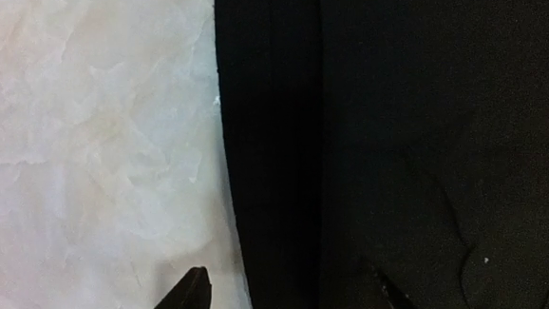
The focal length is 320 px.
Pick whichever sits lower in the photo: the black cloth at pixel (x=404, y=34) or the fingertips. the fingertips
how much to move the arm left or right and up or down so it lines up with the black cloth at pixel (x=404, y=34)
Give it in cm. 4.9 cm right, 6.5 cm up
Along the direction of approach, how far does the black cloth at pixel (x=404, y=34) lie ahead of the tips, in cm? 6.7 cm
